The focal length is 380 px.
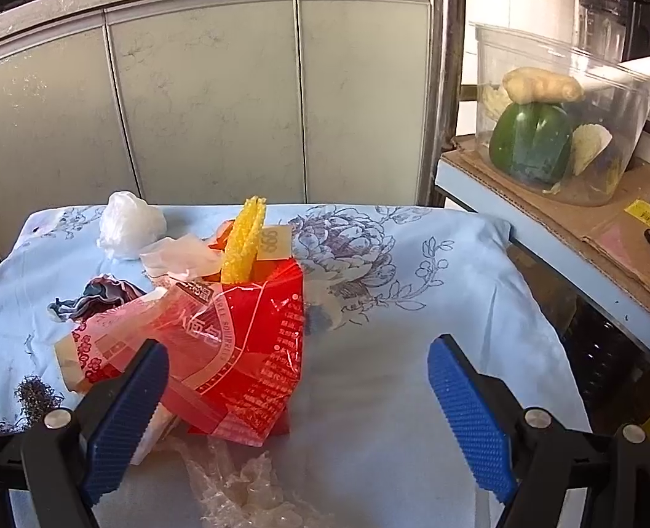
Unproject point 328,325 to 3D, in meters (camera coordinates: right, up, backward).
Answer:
(0.002, -0.044, -0.268)

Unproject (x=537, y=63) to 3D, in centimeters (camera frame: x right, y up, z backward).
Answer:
(21.1, 18.8, -28.7)

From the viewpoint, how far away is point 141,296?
228mm

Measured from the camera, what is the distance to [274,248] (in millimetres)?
232

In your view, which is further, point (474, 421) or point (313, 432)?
point (313, 432)

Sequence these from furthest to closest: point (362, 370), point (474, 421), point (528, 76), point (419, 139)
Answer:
1. point (419, 139)
2. point (528, 76)
3. point (362, 370)
4. point (474, 421)

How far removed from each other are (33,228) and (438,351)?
1.539 feet

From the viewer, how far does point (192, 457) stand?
0.519ft

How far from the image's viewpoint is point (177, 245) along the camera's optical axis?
237mm

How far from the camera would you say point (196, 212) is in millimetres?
365

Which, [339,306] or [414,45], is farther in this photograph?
[414,45]

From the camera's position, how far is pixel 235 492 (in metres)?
0.143

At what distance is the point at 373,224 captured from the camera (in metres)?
0.347

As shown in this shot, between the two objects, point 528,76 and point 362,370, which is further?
point 528,76

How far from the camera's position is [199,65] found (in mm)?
654

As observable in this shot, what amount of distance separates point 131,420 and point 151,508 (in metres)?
0.129

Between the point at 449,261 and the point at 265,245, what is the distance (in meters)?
0.164

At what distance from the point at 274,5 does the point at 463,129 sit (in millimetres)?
488

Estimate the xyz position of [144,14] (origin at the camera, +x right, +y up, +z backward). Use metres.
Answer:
(-0.335, 0.468, -0.541)

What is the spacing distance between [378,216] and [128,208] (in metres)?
0.230

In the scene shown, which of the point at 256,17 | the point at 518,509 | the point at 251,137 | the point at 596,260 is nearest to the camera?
the point at 518,509

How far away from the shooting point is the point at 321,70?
2.558 feet

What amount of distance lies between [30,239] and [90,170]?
1.342ft
